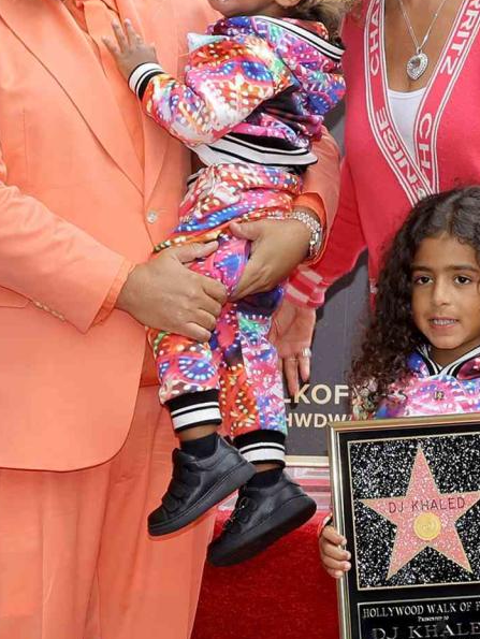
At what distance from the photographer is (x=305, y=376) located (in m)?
3.66

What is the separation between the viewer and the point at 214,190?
3.37 m

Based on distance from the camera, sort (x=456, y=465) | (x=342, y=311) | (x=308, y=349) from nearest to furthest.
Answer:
(x=456, y=465), (x=308, y=349), (x=342, y=311)

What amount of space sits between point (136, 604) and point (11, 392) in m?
0.49

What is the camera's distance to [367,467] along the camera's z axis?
3076mm

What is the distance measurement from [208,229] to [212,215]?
25mm

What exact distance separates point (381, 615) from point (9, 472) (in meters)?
0.72

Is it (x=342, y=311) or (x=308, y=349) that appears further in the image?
(x=342, y=311)

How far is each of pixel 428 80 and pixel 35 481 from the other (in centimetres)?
97

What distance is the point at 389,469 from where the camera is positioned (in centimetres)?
307

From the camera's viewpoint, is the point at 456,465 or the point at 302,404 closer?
the point at 456,465

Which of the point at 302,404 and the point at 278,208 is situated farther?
the point at 302,404

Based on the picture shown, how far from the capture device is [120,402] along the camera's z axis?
11.1ft

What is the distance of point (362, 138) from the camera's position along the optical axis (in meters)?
3.24

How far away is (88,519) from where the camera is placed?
11.4 ft

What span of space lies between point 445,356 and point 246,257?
412 millimetres

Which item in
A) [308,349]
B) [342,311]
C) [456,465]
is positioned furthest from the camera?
[342,311]

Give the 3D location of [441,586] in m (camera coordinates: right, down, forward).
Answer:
(0.32, 0.42, 3.07)

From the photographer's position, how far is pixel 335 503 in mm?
3088

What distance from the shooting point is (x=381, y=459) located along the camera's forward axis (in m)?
3.07

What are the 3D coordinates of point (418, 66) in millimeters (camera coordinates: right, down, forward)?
(282, -400, 3131)

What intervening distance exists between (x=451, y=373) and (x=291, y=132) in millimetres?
555

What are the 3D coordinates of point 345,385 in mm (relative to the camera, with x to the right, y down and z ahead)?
(278, 173, 5185)
